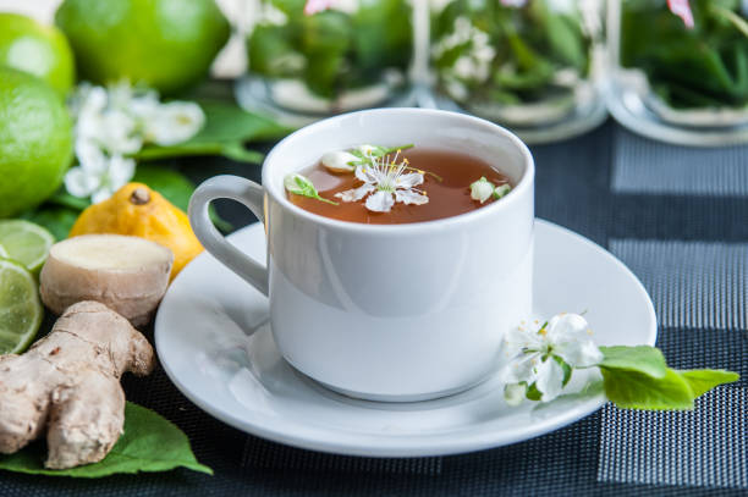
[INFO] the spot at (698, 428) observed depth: 449 mm
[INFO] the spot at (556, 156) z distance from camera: 637 mm
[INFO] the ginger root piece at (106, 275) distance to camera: 482 mm
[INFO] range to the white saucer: 434 mm
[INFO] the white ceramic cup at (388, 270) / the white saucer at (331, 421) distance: 49 mm
